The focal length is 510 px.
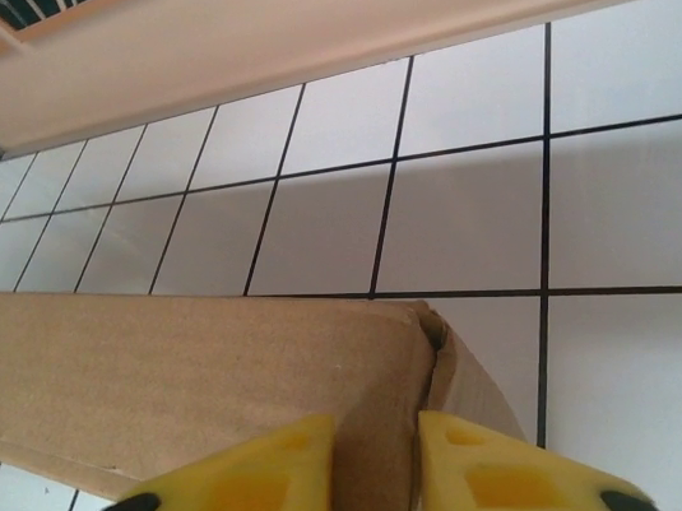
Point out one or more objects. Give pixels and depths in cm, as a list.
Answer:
- paper box (151, 366): 12.7 cm

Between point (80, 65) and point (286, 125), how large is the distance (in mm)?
266

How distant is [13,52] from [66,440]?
0.555 meters

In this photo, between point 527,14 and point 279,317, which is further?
point 527,14

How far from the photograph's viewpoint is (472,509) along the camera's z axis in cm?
6.0

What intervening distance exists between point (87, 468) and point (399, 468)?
3.21 inches

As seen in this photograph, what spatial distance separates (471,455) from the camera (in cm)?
7.2

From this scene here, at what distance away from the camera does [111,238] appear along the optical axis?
47.0 centimetres

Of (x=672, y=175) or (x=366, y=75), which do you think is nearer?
(x=672, y=175)

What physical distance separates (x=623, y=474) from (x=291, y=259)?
0.230 metres

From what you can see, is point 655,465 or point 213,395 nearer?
point 213,395

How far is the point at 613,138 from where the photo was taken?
273 millimetres

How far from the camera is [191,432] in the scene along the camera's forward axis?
0.109 meters

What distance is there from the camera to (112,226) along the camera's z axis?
18.83 inches

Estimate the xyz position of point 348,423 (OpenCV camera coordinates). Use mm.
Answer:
(1, 30, 91)

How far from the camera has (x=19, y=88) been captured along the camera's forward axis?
0.590 meters

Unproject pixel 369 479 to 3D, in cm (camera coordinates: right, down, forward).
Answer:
(0.5, 3.8, 8.5)

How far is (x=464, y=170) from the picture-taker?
0.312 meters
